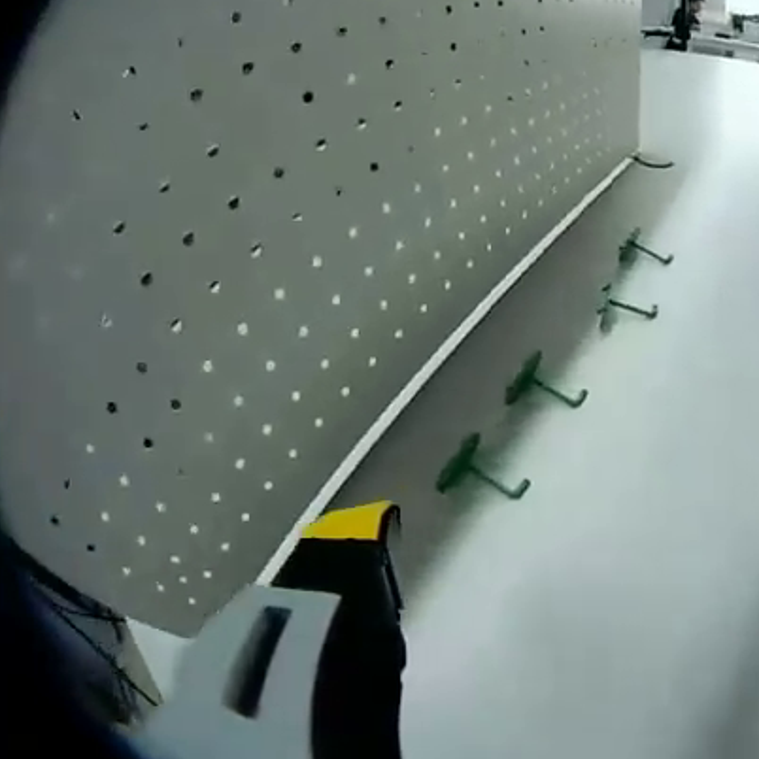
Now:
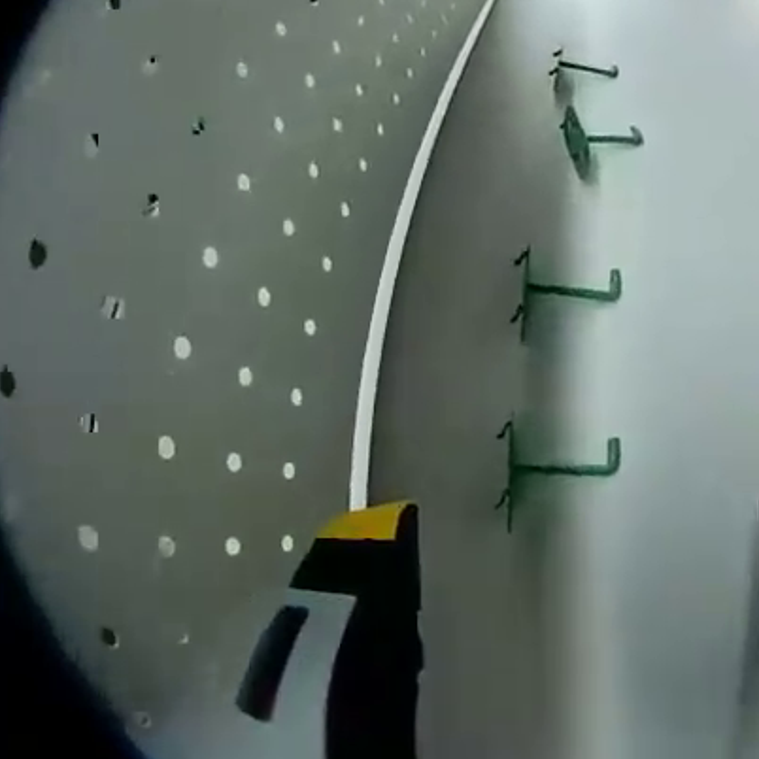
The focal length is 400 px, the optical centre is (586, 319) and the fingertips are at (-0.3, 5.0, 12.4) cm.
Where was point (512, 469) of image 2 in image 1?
[463, 466]
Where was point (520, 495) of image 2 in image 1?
[459, 480]
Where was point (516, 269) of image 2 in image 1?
[529, 360]
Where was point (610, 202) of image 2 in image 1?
[613, 351]
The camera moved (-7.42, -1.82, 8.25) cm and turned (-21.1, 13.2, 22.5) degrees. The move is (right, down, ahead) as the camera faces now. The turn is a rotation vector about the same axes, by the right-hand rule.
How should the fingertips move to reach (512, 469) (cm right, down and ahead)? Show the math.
In image 1: (463, 466)
Lens distortion: significant, but it mostly cancels in the depth
Without the rotation = (463, 466) rotated by (21.1, -13.2, -22.5) degrees = (410, 374)
Disparity in x = 410 - 512 = -102 px
Pixels from centre = 410 - 586 = -176 px
Depth = (focal length * move right - pixels from centre * move ahead) / disparity = (400 * (-7.42) - (-176) * 8.25) / (-102) = (-2968 - (-1452)) / (-102) = -1516 / (-102) = 14.9 cm
Right of the camera ~ -2.9 cm
Down from the camera ~ 5.9 cm
Offset = (right, down, depth) - fingertips = (-2.9, 5.9, 14.9) - (-0.3, 5.0, 12.4) = (-2.6, 0.9, 2.5) cm
Is that point where the fingertips would close? no
